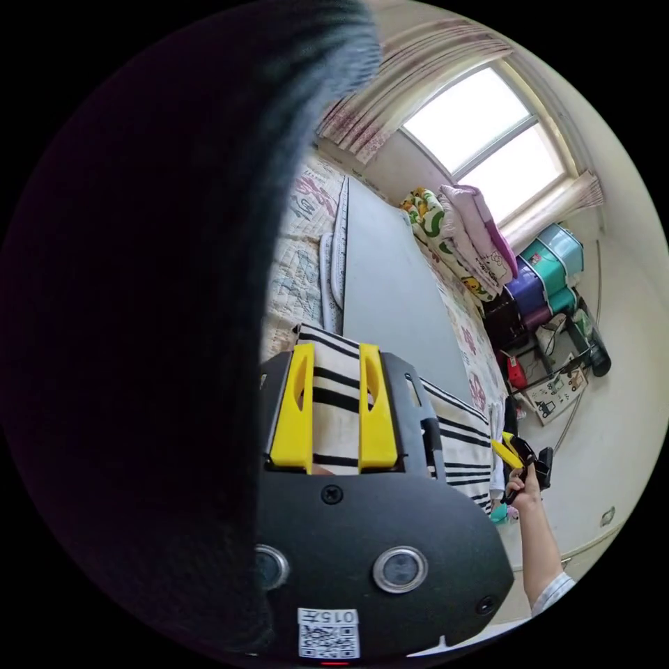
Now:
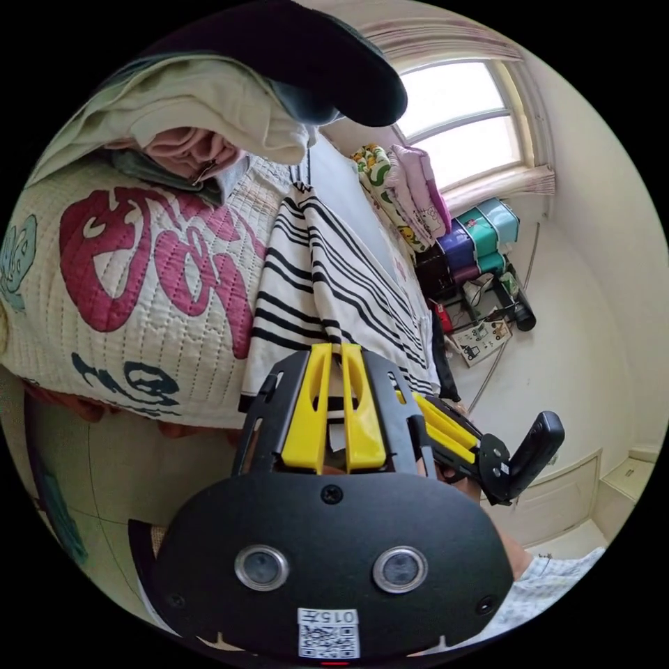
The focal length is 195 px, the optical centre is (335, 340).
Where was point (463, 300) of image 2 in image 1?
[536, 348]
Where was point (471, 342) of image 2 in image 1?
[546, 397]
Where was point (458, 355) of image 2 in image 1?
[533, 413]
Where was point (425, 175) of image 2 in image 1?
[482, 217]
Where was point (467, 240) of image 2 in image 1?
[535, 279]
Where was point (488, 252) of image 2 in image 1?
[557, 289]
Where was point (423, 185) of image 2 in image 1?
[482, 228]
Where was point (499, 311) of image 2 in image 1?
[575, 359]
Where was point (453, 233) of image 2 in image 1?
[520, 274]
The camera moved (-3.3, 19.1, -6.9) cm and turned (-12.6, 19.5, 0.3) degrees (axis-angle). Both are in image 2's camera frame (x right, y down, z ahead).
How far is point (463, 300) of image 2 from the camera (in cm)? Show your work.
Same point in image 1: (536, 348)
Lens distortion: too large to triangulate
Estimated depth ≈ 226.4 cm
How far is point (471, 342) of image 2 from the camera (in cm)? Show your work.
Same point in image 1: (546, 397)
Lens distortion: too large to triangulate
Estimated depth ≈ 202.4 cm
